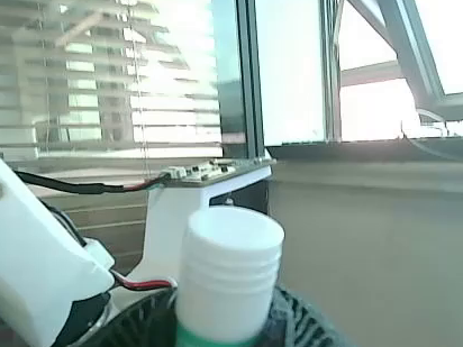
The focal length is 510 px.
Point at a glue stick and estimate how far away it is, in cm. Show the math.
Position in the image: (215, 293)
Edge pixels: (176, 336), (256, 345)
Apparent size = √((256 - 176)² + (345 - 336)²) = 81 px
Physical size ≈ 1.7 cm
Depth = focal length · physical size / apparent size = 510 · 1.7 / 81 = 10.7 cm
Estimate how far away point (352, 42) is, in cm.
84.4
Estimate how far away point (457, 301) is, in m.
0.54
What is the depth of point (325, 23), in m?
0.83
